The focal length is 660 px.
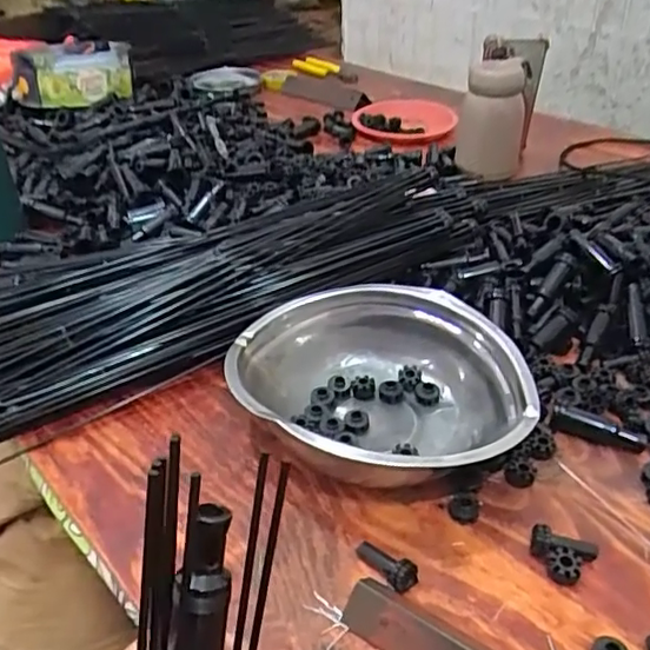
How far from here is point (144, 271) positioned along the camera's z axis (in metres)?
0.598

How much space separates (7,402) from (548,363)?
1.425ft

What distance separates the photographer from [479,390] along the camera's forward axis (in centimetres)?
51.1

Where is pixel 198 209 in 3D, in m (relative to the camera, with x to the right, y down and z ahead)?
(-0.146, -0.134, 0.758)

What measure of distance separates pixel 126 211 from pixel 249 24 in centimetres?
96.9

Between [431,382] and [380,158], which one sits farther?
[380,158]

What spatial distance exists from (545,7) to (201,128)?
1.593 meters

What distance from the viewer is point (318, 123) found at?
105.8 centimetres

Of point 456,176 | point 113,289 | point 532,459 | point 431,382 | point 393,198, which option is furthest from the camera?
point 456,176

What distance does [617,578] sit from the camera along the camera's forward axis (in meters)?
0.398

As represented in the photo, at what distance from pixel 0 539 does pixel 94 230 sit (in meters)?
0.495

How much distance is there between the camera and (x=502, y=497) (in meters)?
0.449

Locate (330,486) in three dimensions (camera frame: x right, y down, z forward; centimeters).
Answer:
(0.4, 11.2, 45.7)

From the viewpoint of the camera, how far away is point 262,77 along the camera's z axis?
4.379 feet

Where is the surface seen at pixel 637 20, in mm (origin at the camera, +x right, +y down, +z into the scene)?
(902, -879, 1900)

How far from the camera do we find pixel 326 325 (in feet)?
1.808

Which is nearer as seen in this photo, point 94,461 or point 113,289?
point 94,461

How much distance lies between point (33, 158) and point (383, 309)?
0.632 meters

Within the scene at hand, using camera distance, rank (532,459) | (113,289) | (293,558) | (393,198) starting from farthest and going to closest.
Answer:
(393,198) > (113,289) > (532,459) > (293,558)

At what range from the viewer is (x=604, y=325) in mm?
575

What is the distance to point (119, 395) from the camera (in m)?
0.528

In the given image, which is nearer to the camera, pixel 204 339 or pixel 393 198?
pixel 204 339

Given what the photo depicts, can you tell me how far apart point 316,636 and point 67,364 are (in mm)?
294
